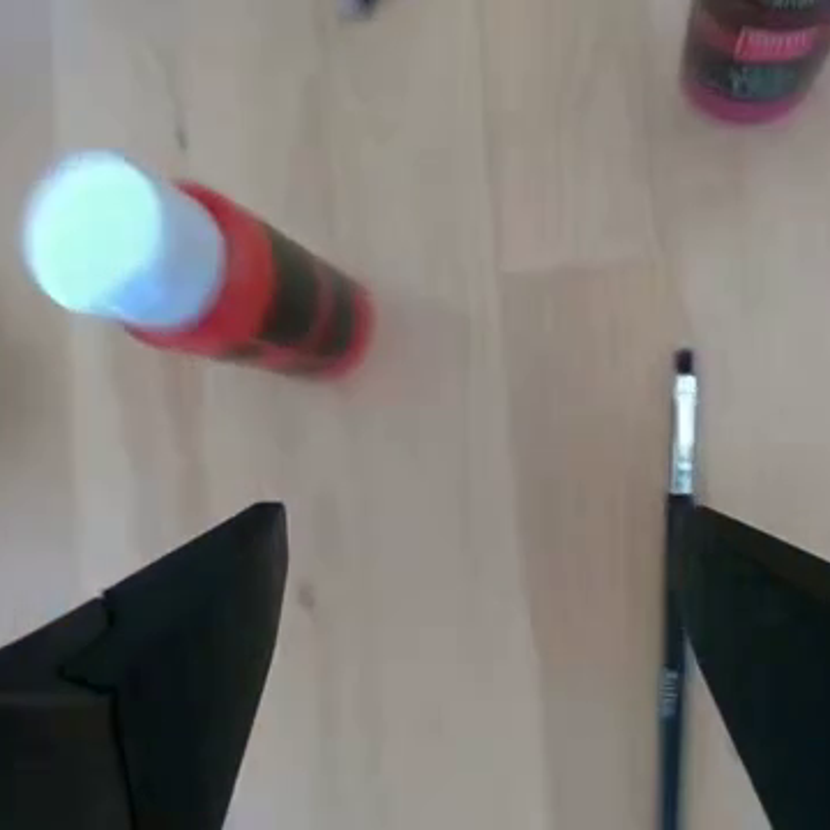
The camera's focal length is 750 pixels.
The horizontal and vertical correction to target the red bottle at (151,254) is 55 mm to the left and 36 mm up.
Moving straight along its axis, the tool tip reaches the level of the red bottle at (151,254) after 29 mm.
